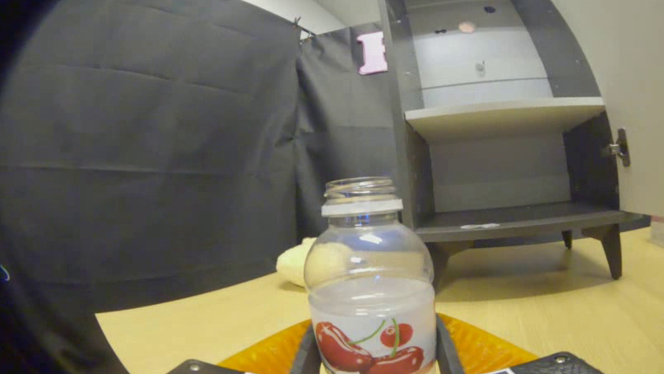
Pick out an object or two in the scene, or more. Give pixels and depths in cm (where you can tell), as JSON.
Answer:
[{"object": "wooden table", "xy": [583, 310]}, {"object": "cabinet", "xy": [501, 120]}, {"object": "bottle", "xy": [373, 328], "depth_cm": 9.7}]

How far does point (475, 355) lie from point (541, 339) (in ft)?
0.793

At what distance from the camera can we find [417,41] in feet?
2.244

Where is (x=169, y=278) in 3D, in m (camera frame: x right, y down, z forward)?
(-0.563, 0.343, 0.719)

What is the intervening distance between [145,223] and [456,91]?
3.507 feet

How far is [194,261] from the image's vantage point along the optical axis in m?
0.811

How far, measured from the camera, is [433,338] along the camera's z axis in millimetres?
105

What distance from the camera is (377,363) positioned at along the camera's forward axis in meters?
0.094

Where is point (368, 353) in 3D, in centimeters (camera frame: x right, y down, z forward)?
(1.3, 8.5, 9.5)

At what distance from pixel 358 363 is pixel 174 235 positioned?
34.83 inches

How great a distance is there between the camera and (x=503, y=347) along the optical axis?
0.079 meters

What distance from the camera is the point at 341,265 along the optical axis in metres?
0.116

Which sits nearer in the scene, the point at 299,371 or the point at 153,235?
the point at 299,371

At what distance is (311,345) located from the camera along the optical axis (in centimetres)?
11.2

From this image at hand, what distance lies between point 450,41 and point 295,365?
0.893 m

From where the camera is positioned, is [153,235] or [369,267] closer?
[369,267]

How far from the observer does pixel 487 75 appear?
59.6 centimetres
